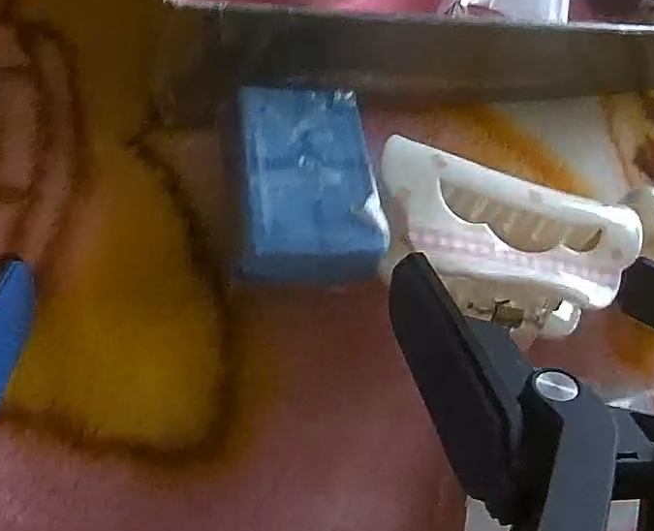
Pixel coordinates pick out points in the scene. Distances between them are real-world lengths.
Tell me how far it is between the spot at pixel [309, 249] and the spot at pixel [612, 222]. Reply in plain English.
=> approx 81 mm
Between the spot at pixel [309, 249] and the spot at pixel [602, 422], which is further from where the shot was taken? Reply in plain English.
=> the spot at pixel [309, 249]
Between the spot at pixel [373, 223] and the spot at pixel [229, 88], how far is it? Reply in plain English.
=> roughly 46 mm
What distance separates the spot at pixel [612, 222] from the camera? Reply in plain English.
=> Approximately 142 mm.
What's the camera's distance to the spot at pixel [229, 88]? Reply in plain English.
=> 132 mm or so.
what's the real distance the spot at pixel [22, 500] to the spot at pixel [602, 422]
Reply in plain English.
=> I'd say 103 mm.
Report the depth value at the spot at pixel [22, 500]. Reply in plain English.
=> The camera is 104 mm from the spot at pixel [22, 500].
